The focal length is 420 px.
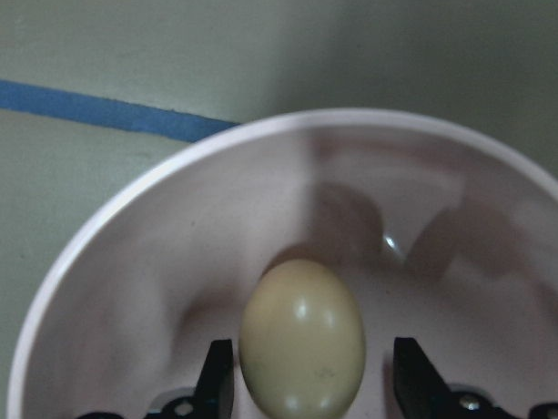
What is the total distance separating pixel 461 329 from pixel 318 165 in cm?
7.6

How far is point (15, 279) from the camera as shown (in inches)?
6.21

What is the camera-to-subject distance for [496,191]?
0.357 feet

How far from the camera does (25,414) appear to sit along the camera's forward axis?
93 millimetres

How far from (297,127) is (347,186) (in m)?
0.05

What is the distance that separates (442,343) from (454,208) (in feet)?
0.18

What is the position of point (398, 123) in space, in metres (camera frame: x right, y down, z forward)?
(0.027, -0.019, 0.095)

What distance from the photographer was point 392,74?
153mm

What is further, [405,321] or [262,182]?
[405,321]

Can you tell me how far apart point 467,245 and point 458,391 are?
4.3 cm

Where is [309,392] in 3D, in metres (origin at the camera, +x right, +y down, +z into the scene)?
(0.009, 0.055, 0.128)

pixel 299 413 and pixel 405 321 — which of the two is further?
pixel 405 321

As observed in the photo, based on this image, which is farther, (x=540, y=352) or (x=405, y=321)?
(x=405, y=321)

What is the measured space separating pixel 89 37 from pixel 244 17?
53 millimetres

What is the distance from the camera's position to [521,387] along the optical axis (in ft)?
0.41

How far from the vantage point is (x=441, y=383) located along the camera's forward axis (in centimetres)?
12.0

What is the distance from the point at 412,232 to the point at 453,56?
0.07 m

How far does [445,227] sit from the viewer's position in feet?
0.44

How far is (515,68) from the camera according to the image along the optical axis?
155 millimetres

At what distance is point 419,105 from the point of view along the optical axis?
0.15 m

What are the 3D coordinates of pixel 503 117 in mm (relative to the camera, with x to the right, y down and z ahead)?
(84, -35, 158)
